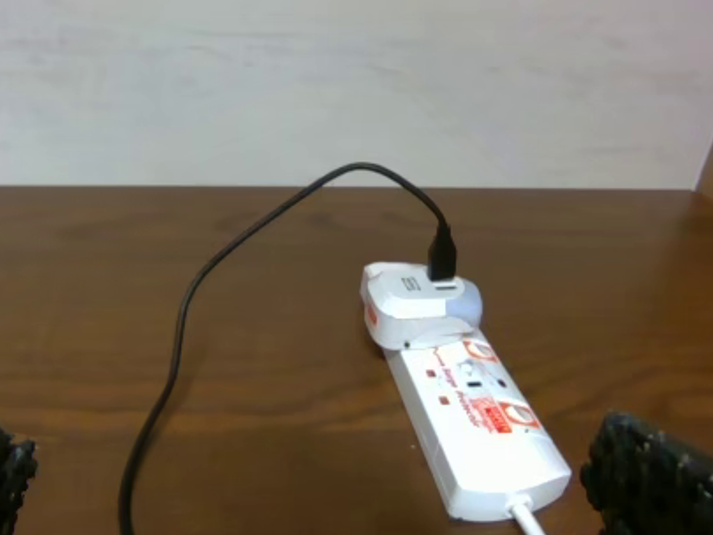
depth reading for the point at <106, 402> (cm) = 32.7
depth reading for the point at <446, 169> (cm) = 66.5
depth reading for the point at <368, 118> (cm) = 61.5
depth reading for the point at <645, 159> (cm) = 71.4
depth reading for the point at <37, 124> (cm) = 54.1
